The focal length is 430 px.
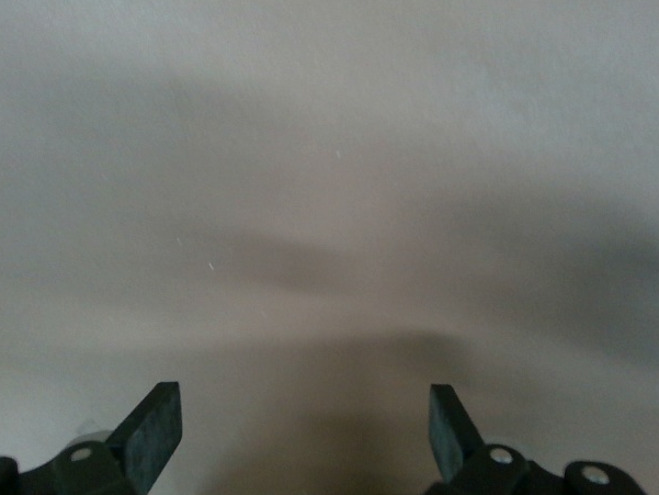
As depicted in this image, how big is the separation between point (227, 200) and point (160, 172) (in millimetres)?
44

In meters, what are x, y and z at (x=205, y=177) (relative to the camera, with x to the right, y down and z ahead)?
(-0.076, -0.043, 0.260)

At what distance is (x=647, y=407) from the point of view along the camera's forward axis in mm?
296

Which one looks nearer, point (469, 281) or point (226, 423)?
point (469, 281)

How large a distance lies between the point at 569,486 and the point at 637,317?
232 mm

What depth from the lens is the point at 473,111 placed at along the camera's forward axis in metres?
0.241

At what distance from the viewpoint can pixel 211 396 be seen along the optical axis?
0.311 meters

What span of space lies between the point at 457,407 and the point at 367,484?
0.242 metres

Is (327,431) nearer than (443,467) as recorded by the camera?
No

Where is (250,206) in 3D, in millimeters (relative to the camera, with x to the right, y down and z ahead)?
(-49, -25, 265)

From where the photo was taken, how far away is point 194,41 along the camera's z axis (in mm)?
236

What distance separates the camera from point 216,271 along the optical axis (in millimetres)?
280

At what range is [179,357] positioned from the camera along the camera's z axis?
0.990 ft

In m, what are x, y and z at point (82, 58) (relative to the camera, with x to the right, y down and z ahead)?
(-0.142, -0.108, 0.242)

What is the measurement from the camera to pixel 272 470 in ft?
1.084

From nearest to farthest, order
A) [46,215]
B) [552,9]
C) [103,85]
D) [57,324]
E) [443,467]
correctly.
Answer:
[443,467] → [552,9] → [103,85] → [46,215] → [57,324]

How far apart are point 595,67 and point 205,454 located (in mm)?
369

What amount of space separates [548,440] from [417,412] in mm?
100

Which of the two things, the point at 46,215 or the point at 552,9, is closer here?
the point at 552,9

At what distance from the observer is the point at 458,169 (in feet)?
0.824

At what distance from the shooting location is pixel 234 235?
0.889 feet

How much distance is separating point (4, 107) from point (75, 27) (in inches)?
2.62

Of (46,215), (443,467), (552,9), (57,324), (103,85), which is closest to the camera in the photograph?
(443,467)
